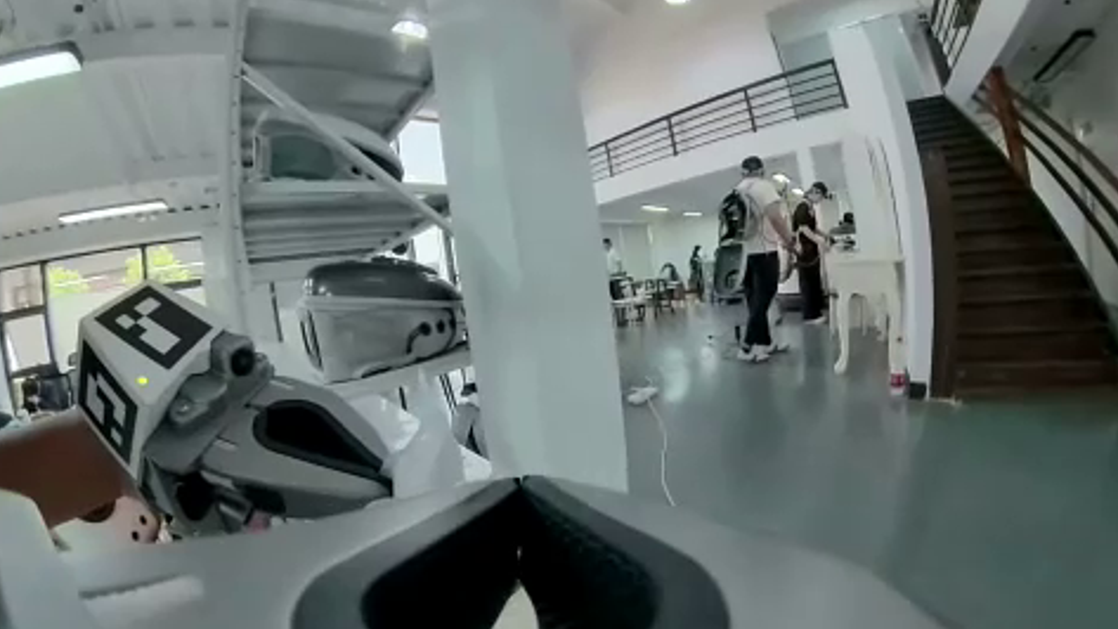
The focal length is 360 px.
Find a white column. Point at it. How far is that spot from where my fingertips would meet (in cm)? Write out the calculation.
Where the fingertips would meet: at (506, 474), depth ~ 10.7 cm
White column: at (502, 62), depth ~ 62.1 cm
Ahead = object depth - fingertip depth = 62.1 - 10.7 = 51.4 cm
Right of the fingertips ~ -4.5 cm
Down from the fingertips ~ -53.2 cm
Straight-line distance = sqrt(ahead**2 + right**2 + down**2) = sqrt(51.4**2 + (-4.5)**2 + (-53.2)**2) = 74.1 cm
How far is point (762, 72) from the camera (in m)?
4.584
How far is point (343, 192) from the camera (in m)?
0.720
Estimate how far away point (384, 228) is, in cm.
119.9
